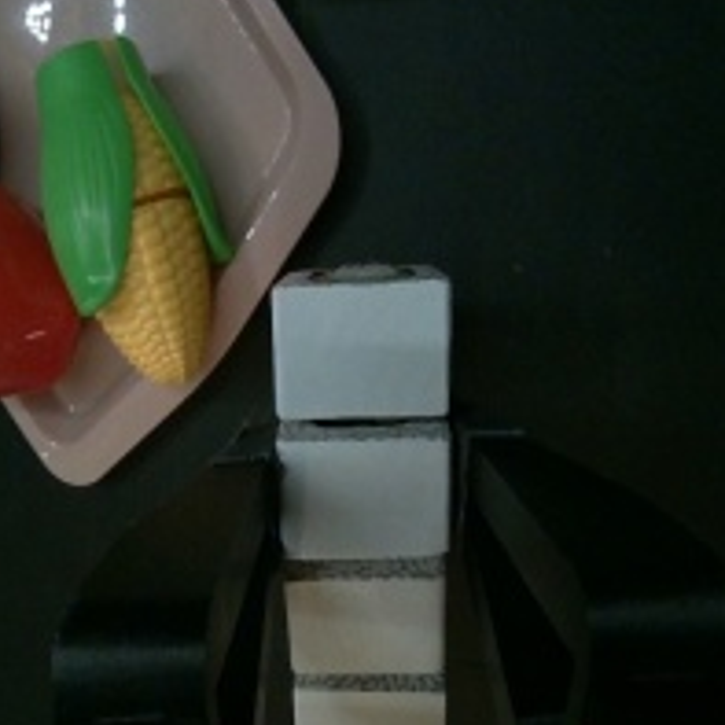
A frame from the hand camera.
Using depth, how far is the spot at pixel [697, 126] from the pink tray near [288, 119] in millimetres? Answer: Roughly 110 millimeters
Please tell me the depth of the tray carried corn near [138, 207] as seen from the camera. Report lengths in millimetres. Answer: Roughly 155 millimeters
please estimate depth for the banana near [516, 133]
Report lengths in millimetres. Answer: No banana visible
